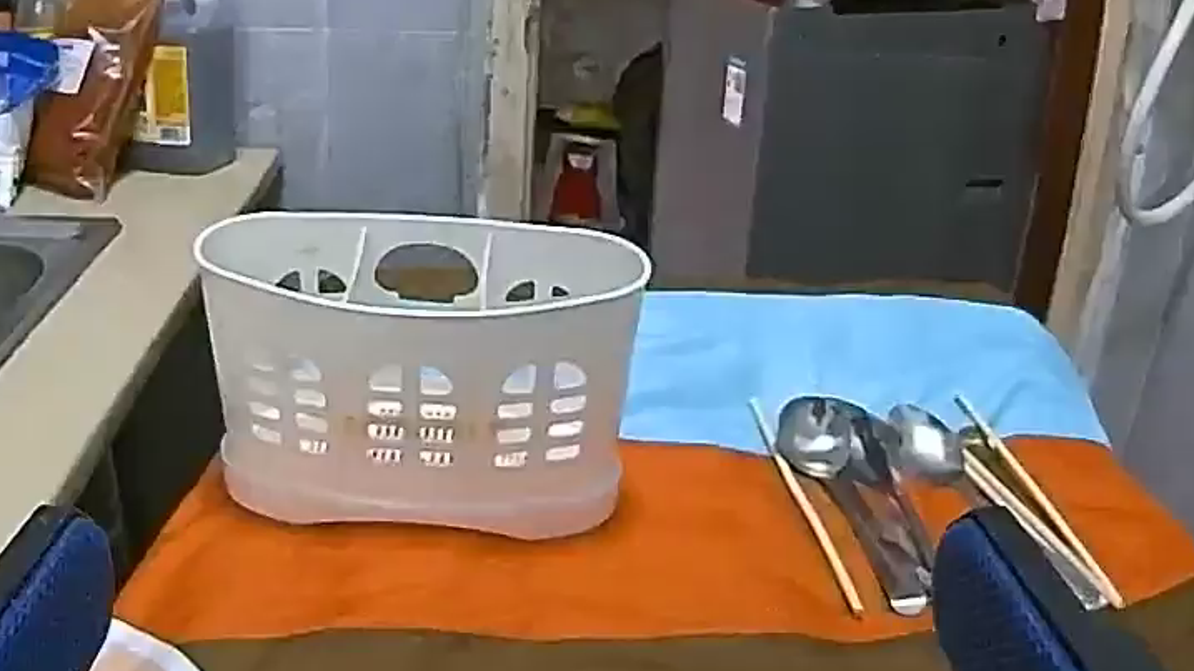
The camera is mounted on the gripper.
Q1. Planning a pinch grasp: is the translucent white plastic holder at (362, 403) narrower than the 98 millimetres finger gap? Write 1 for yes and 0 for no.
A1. 0

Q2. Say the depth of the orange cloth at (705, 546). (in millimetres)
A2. about 454 millimetres

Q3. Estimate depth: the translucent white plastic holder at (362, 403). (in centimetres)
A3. about 41.9 centimetres

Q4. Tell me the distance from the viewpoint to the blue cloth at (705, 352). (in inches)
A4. about 24.0 inches

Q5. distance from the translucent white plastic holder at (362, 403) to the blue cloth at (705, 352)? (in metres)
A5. about 0.262 metres

